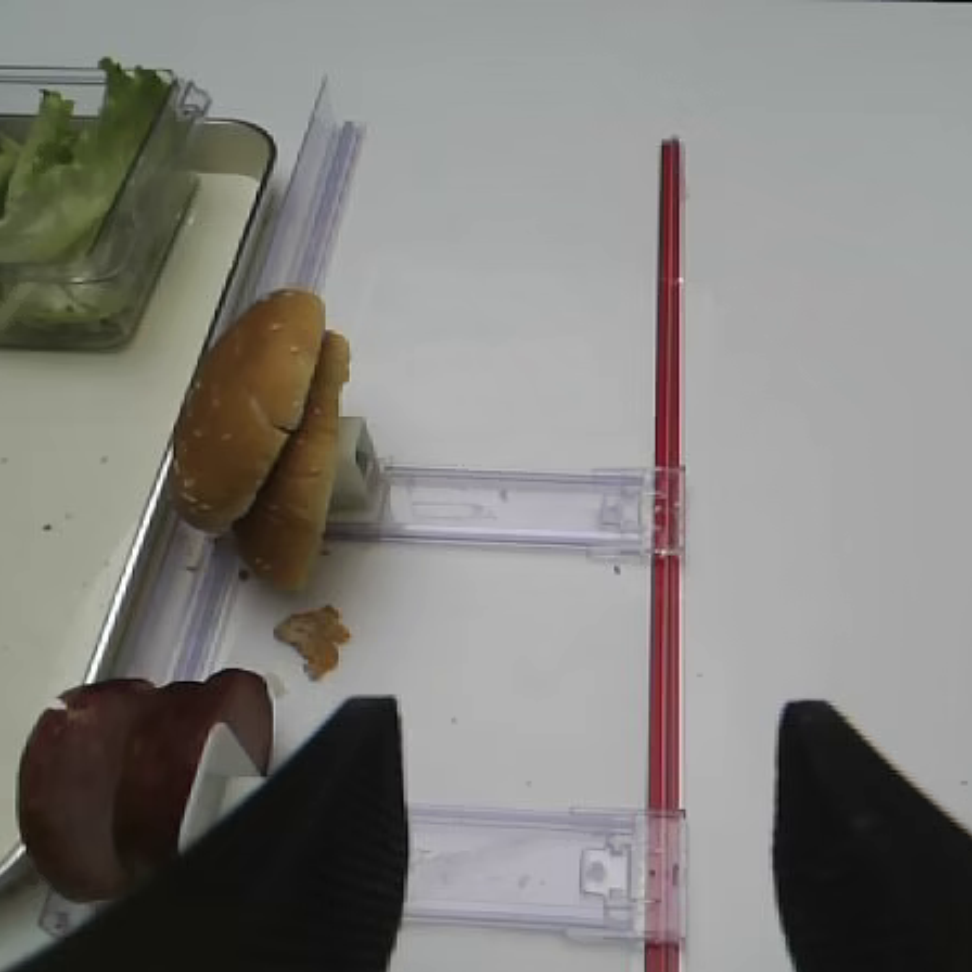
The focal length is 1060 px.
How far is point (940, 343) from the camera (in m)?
0.453
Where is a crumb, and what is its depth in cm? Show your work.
Location: (317, 630)
Edge pixels: (298, 652), (339, 618)
Span in the image = √((339 - 298)² + (652 - 618)²) = 53 px
Real span ≈ 1.8 cm
Depth = focal length × real span / span in the image = 1060 × 1.8 / 53 = 36.0 cm
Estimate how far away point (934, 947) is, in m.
0.072
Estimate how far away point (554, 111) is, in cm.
54.8
